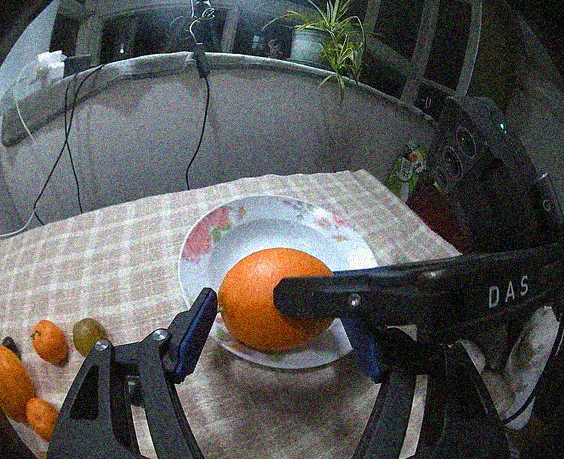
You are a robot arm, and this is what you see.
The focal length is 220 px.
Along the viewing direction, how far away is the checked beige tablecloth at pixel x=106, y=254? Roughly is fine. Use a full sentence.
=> The checked beige tablecloth at pixel x=106, y=254 has a depth from the camera of 18 cm.
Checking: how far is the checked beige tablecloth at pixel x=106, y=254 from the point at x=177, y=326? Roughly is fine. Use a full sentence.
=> The 3D distance between the checked beige tablecloth at pixel x=106, y=254 and the point at x=177, y=326 comes to 17 cm.
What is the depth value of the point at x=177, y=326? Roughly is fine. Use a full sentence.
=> The distance between the lens and the point at x=177, y=326 is 8 cm.
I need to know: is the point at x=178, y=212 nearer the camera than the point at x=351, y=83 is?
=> Yes.
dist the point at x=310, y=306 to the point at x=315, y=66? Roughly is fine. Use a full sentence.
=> Going straight from the point at x=310, y=306 to the point at x=315, y=66 covers 52 cm.
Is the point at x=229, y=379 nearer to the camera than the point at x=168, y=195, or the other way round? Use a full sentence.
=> Out of the point at x=168, y=195 and the point at x=229, y=379, closest to the camera is the point at x=229, y=379.
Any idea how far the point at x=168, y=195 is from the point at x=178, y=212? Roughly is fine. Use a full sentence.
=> Measured point to point, the point at x=168, y=195 and the point at x=178, y=212 are 5 cm apart.
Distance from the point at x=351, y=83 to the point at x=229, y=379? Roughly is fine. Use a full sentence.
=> From the point at x=229, y=379 to the point at x=351, y=83 it is 60 cm.
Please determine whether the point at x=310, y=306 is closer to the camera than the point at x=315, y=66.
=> Yes.
